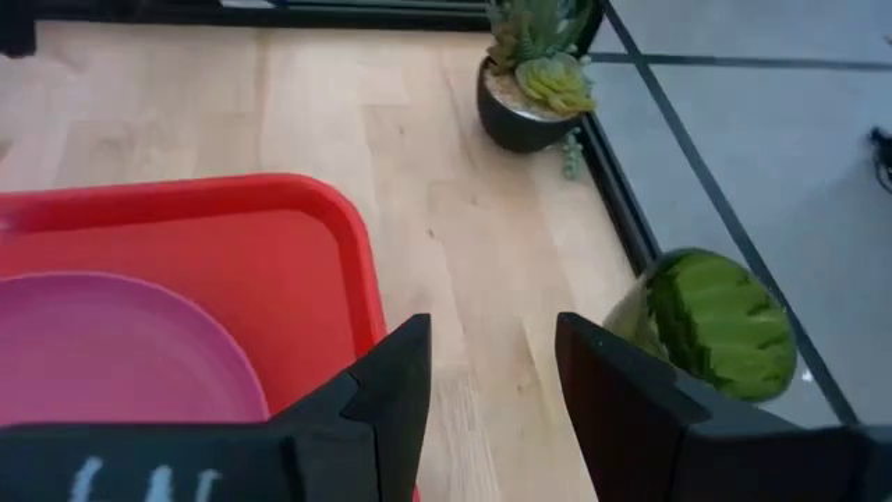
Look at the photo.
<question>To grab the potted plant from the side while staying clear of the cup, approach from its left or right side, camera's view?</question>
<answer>Left.</answer>
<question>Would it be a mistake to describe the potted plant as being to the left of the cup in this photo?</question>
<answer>No.</answer>
